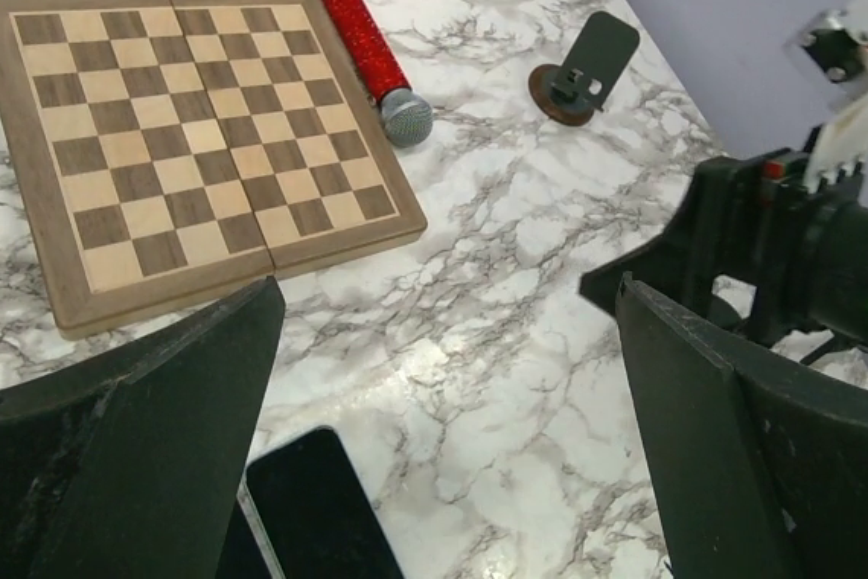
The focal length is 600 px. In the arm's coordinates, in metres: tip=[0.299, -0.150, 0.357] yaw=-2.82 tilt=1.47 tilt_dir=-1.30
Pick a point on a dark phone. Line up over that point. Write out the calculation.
Dark phone: at (319, 517)
Going straight down, the gripper lands at: (258, 494)
Error right in the image ≈ 0.043 m
Error up in the image ≈ -0.011 m
Image right, in the arm's axes = (cos(yaw), sin(yaw)) = (cos(-2.82), sin(-2.82)) = (-0.949, -0.316)
Image up, in the arm's axes = (-sin(yaw), cos(yaw)) = (0.316, -0.949)
Move = error right * image right + error up * image up = 0.043 * (-0.949, -0.316) + (-0.011) * (0.316, -0.949) = (-0.044, -0.003) m
Goal = tip + move = (0.299, -0.150) + (-0.044, -0.003) = (0.255, -0.153) m
Distance to move = sqrt((-0.044)^2 + (-0.003)^2) = 0.044 m
Lined up to begin with (within 0.02 m)? 0.044 >= 0.02, so no
